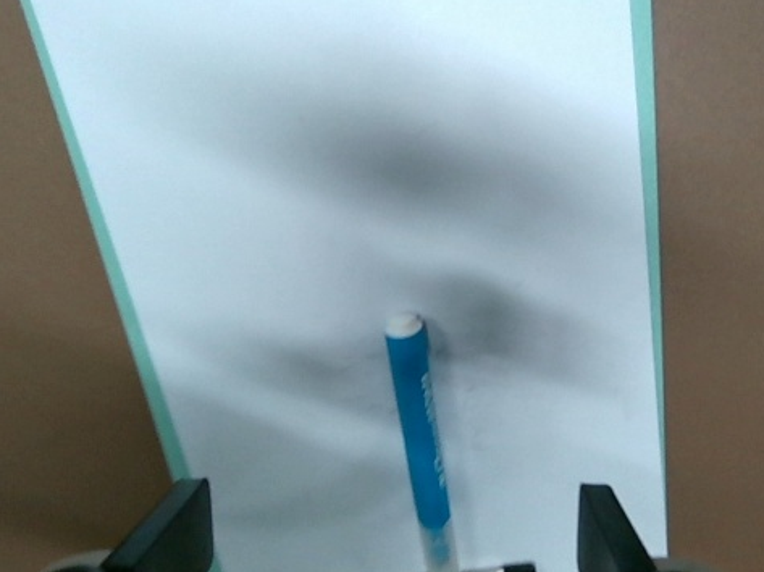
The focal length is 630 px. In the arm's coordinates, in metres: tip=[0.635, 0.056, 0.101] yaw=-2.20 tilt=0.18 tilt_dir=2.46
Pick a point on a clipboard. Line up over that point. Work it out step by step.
Clipboard: at (343, 115)
Where the gripper would land: (414, 356)
Error right in the image ~ -0.025 m
Error up in the image ~ 0.093 m
Image right, in the arm's axes = (cos(yaw), sin(yaw)) = (cos(-2.20), sin(-2.20)) = (-0.589, -0.808)
Image up, in the arm's axes = (-sin(yaw), cos(yaw)) = (0.808, -0.589)
Move = error right * image right + error up * image up = -0.025 * (-0.589, -0.808) + 0.093 * (0.808, -0.589) = (0.090, -0.035) m
New position = tip + move = (0.635, 0.056) + (0.090, -0.035) = (0.725, 0.021) m
Distance to move = sqrt(0.090**2 + (-0.035)**2) = 0.097 m
Lined up to begin with (within 0.02 m)? 0.097 >= 0.02, so no
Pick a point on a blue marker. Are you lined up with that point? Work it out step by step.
Blue marker: at (407, 332)
Where the gripper would land: (414, 356)
Error right in the image ~ -0.002 m
Error up in the image ~ 0.010 m
Image right, in the arm's axes = (cos(yaw), sin(yaw)) = (cos(-2.20), sin(-2.20)) = (-0.589, -0.808)
Image up, in the arm's axes = (-sin(yaw), cos(yaw)) = (0.808, -0.589)
Move = error right * image right + error up * image up = -0.002 * (-0.589, -0.808) + 0.010 * (0.808, -0.589) = (0.009, -0.004) m
New position = tip + move = (0.635, 0.056) + (0.009, -0.004) = (0.644, 0.052) m
Distance to move = sqrt(0.009**2 + (-0.004)**2) = 0.010 m
Lined up (within 0.02 m)? 0.010 < 0.02, so yes
